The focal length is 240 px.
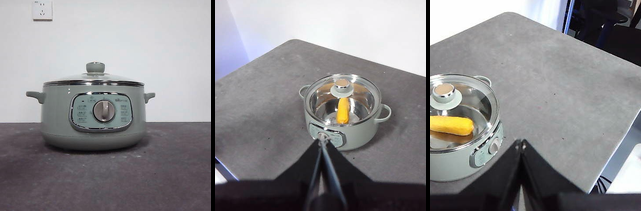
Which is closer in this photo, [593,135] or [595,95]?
[593,135]

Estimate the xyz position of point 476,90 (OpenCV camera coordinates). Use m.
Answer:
(-0.152, -0.038, 0.613)

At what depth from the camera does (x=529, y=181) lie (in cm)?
9.6

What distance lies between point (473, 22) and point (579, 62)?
0.518 meters

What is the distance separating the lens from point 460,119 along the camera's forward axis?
0.595 metres

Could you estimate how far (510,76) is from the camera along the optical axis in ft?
2.803

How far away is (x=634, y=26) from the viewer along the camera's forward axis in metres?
2.031

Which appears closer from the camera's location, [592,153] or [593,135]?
[592,153]

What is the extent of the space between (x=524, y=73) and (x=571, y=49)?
0.851 feet

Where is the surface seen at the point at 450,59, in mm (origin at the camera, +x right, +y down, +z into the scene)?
(-322, -176, 888)

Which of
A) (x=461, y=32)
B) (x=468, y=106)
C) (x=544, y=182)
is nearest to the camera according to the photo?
(x=544, y=182)

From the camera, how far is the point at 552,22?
5.510 ft

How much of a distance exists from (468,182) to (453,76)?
0.873 feet

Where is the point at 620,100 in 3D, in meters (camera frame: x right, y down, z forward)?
(0.281, -0.016, 0.823)

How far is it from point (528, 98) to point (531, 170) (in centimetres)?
69.3

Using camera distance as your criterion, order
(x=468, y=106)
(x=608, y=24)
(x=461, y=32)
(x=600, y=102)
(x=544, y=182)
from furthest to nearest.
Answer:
(x=608, y=24), (x=461, y=32), (x=600, y=102), (x=468, y=106), (x=544, y=182)

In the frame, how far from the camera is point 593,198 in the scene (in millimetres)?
57

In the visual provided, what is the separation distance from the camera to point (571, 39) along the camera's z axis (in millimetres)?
1070

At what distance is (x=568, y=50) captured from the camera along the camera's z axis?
1.006 m

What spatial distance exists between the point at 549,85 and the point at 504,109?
192 millimetres

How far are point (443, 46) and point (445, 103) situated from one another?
1.725ft

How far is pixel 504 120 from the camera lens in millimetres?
710

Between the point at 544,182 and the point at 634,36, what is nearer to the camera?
the point at 544,182
